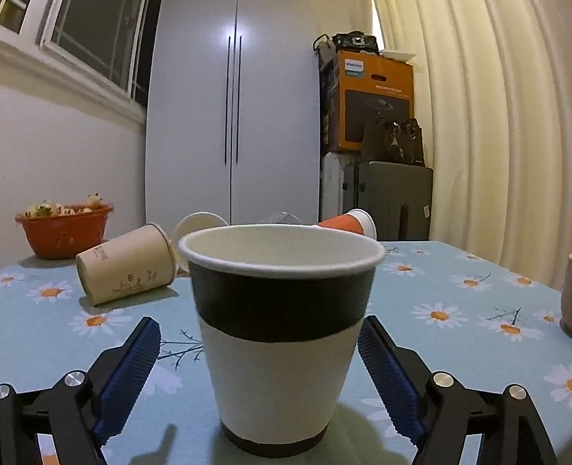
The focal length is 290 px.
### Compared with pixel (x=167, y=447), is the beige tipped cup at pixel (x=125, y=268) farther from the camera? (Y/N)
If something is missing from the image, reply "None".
Y.

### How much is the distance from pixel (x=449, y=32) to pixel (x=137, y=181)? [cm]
Approximately 178.7 cm.

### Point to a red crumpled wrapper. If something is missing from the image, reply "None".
None

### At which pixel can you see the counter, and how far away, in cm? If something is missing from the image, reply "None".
(x=423, y=305), 26.2 cm

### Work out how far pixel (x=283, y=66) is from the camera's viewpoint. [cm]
Approximately 150.8 cm.

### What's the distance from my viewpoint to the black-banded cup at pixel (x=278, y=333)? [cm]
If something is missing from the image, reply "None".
Approximately 7.7 cm.

